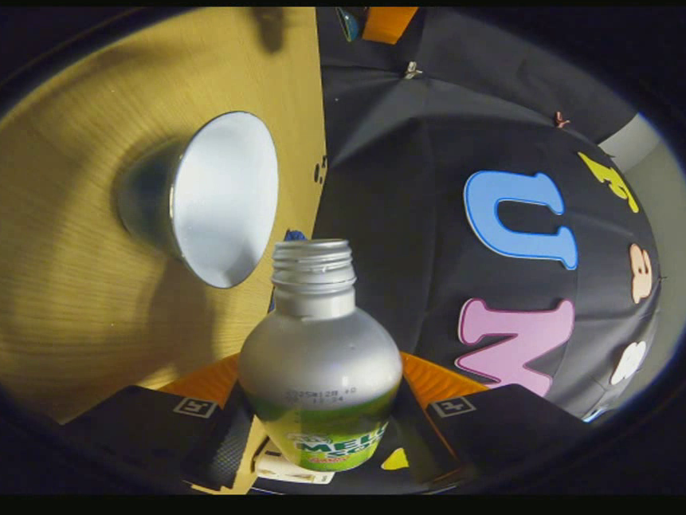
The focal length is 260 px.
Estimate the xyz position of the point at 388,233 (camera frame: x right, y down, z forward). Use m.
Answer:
(0.112, -0.067, 0.633)

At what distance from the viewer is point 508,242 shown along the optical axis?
0.53 metres

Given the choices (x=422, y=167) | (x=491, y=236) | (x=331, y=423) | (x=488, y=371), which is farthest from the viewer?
(x=422, y=167)

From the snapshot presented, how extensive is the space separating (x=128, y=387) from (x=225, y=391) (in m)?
0.04

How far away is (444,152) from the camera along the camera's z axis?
65.7cm

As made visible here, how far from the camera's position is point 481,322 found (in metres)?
0.47

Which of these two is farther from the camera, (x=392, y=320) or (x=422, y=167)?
(x=422, y=167)

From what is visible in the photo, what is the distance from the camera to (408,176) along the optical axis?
677 mm

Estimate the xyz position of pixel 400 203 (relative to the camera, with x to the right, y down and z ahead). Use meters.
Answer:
(0.152, -0.161, 0.663)

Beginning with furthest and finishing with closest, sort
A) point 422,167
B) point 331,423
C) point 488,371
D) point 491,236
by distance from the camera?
point 422,167 > point 491,236 > point 488,371 > point 331,423

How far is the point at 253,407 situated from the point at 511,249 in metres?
0.62

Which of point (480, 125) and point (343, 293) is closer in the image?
point (343, 293)

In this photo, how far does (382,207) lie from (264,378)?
2.080 feet

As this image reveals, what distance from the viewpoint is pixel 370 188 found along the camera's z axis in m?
0.69

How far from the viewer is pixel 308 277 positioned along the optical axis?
0.09 meters

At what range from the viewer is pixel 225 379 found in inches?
3.79

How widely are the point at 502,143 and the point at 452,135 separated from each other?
0.17m

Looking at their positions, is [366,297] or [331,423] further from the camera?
[366,297]

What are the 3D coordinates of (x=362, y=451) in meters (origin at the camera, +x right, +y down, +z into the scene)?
(0.014, 0.109, 0.096)

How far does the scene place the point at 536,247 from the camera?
1.657 feet

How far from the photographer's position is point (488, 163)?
632 millimetres

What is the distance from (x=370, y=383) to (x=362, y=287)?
503 mm

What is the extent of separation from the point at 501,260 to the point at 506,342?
8.11 inches
